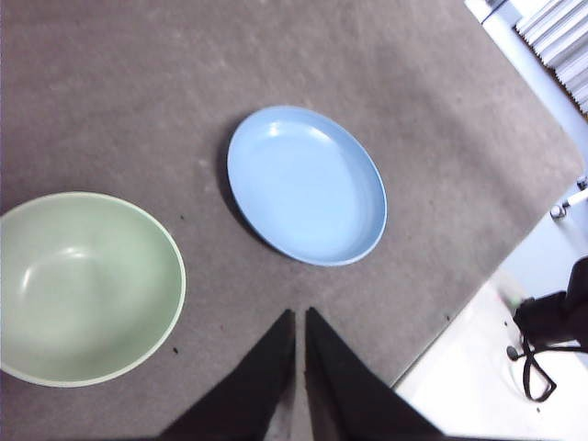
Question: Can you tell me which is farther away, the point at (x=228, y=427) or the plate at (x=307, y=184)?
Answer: The plate at (x=307, y=184).

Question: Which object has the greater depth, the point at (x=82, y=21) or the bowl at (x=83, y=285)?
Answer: The point at (x=82, y=21).

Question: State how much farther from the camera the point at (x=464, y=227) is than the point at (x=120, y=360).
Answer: 30.8 cm.

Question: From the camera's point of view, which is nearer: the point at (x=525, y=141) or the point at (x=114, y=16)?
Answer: The point at (x=114, y=16).

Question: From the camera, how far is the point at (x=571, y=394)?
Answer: 55.0 cm.

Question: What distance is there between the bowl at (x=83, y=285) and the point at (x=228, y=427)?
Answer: 31.6 cm.

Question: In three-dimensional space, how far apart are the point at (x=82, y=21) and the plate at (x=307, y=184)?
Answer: 29.5 cm.

